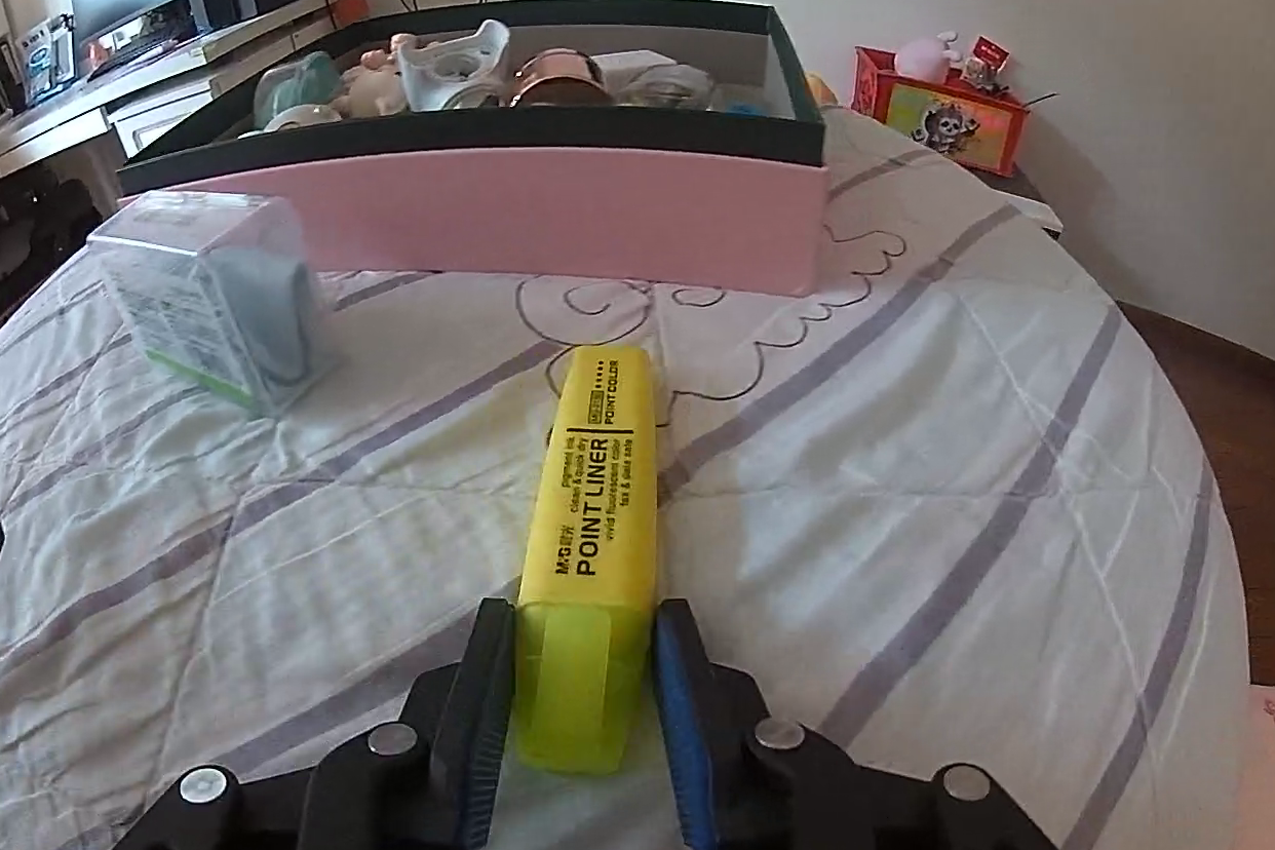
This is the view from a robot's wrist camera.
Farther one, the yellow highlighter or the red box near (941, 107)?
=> the red box
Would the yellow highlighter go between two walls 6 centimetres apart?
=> yes
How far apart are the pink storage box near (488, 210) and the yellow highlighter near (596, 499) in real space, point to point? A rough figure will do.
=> approx. 11 centimetres
